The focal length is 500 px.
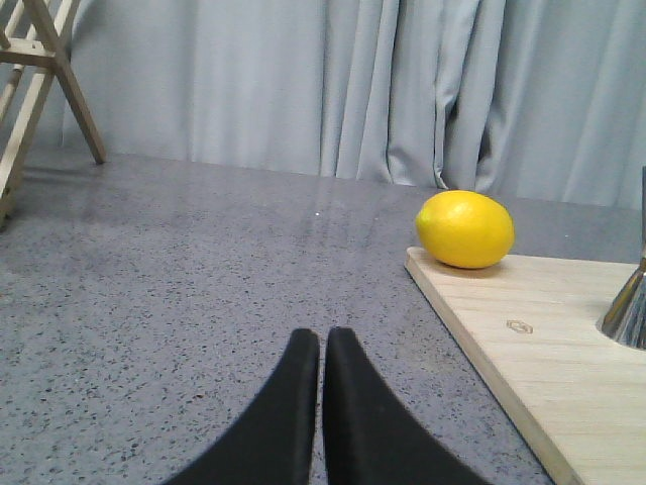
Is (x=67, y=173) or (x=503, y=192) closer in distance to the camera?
(x=67, y=173)

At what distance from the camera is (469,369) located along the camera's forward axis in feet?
1.030

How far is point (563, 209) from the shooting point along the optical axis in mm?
765

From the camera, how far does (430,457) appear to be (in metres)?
0.068

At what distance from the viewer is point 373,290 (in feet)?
1.331

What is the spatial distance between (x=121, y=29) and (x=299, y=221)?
1.235ft

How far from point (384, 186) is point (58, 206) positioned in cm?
44.4

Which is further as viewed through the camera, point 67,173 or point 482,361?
point 67,173

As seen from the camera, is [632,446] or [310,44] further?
[310,44]

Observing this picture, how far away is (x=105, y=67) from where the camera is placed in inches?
27.08

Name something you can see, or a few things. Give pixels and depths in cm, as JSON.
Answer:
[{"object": "wooden stand", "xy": [35, 82], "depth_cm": 46.9}]

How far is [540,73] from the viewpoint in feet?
2.479

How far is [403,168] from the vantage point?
79.0cm

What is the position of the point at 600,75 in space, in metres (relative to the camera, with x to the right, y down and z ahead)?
(0.421, -0.223, 0.765)

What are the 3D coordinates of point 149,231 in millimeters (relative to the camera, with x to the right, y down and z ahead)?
(-161, 9, 462)

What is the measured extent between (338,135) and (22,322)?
0.543 m

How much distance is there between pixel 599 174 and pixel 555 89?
0.162 metres

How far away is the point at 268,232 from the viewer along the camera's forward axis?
0.501m
